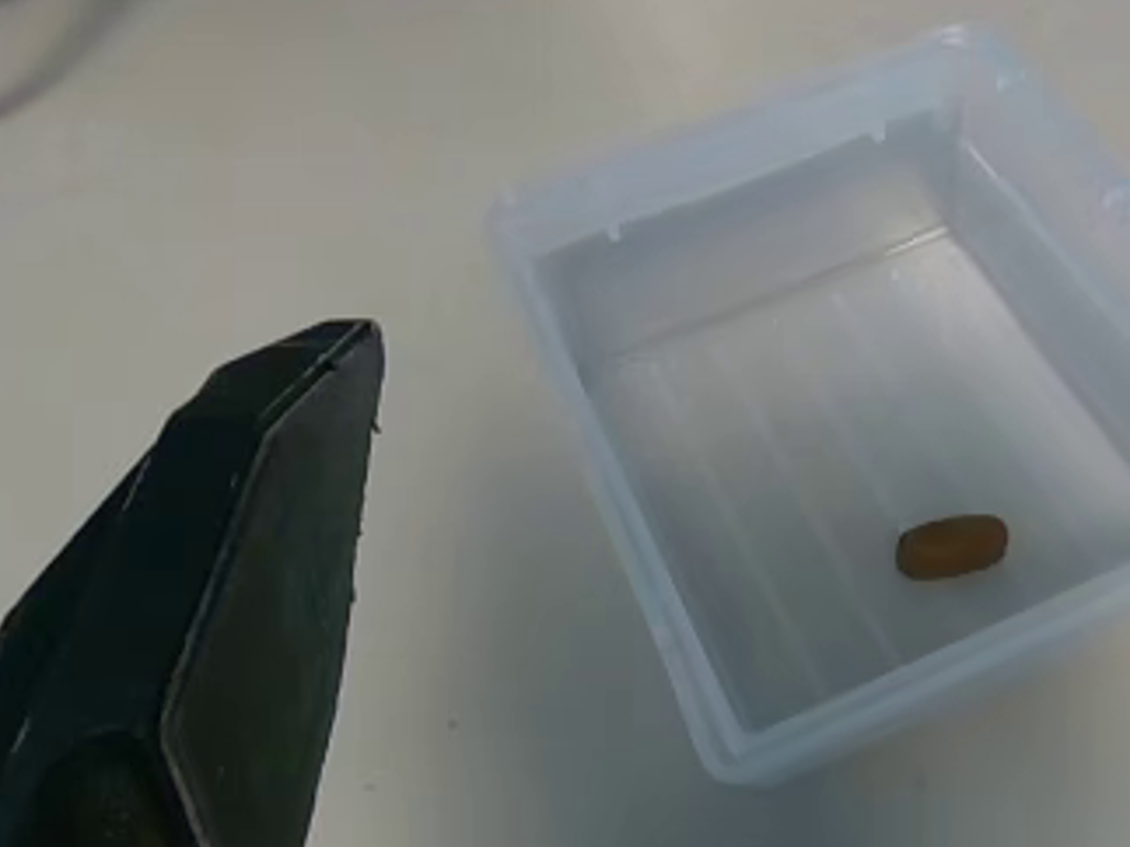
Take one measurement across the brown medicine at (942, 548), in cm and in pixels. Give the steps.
Physical span ≈ 2.0 cm
Endpoints: (898, 555), (1009, 539)
Span in pixels = √((1009 − 898)² + (555 − 539)²) = 112 px
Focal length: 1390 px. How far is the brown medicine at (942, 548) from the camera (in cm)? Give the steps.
Distance = focal length × physical span / span in pixels = 1390 × 2.0 / 112 = 24.8 cm
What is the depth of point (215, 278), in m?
0.316
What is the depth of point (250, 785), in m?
0.095
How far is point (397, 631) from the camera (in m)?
0.249
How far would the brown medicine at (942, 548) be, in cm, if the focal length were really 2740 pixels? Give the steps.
Distance = focal length × physical span / span in pixels = 2740 × 2.0 / 112 = 48.9 cm
